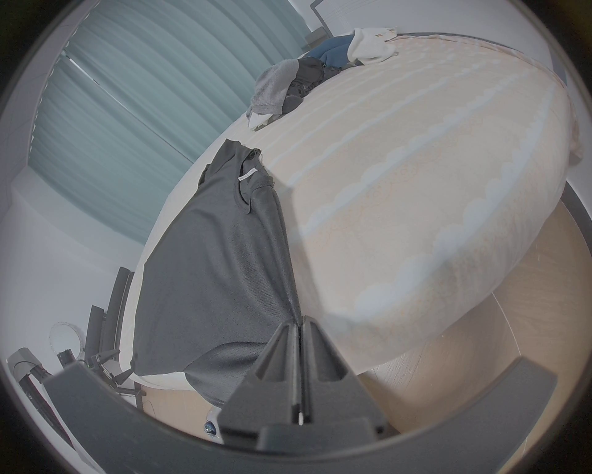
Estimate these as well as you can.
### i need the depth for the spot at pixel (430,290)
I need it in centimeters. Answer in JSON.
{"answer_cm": 7.2}

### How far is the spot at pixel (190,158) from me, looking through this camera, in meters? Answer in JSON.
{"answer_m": 1.404}

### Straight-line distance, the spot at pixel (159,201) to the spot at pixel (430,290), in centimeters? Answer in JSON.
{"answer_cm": 240.4}

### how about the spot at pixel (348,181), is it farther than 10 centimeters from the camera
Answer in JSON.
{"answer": true}

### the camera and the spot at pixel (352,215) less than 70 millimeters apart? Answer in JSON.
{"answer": false}

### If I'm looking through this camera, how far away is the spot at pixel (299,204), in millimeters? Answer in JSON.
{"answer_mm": 156}

